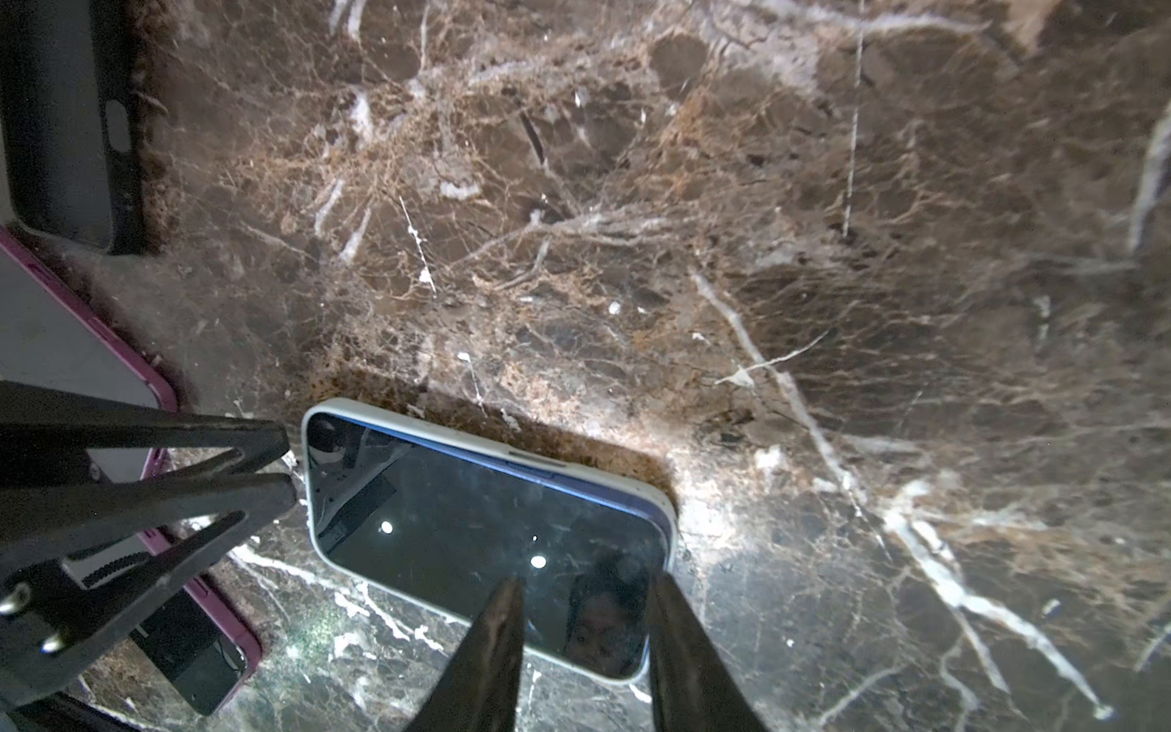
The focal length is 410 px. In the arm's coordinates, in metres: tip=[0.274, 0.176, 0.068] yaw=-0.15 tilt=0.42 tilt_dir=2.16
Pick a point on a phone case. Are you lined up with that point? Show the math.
Phone case: at (615, 491)
Where the gripper would land: (617, 505)
Error right in the image ≈ -0.001 m
Error up in the image ≈ 0.003 m
Image right, in the arm's axes = (cos(yaw), sin(yaw)) = (cos(-0.15), sin(-0.15)) = (0.989, -0.149)
Image up, in the arm's axes = (-sin(yaw), cos(yaw)) = (0.149, 0.989)
Move = error right * image right + error up * image up = -0.001 * (0.989, -0.149) + 0.003 * (0.149, 0.989) = (-0.001, 0.003) m
New position = tip + move = (0.274, 0.176) + (-0.001, 0.003) = (0.273, 0.179) m
Distance to move = sqrt((-0.001)^2 + 0.003^2) = 0.003 m
Lined up (within 0.02 m)? 0.003 < 0.02, so yes
